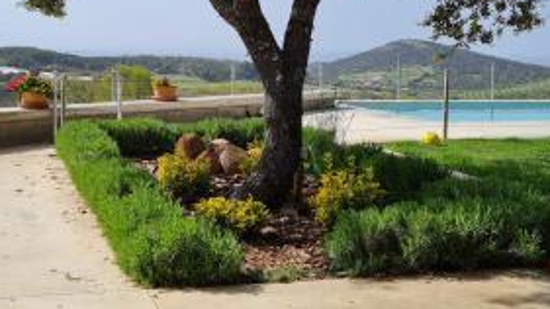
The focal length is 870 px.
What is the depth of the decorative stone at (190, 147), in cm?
876.6
